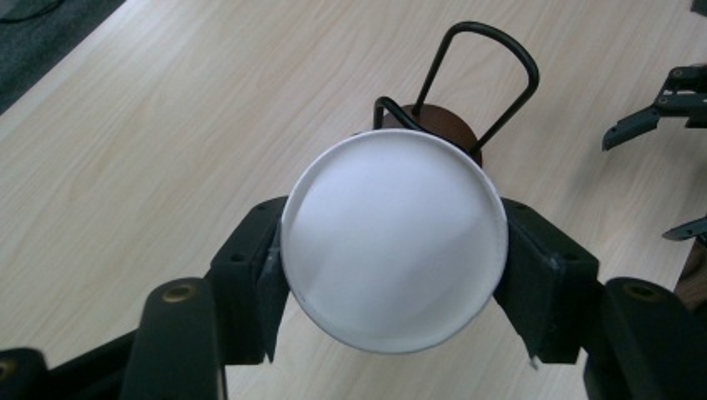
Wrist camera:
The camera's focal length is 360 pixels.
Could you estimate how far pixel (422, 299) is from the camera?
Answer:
0.084 metres
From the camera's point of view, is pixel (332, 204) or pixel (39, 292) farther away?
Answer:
pixel (39, 292)
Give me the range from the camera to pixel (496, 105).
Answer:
0.356 metres
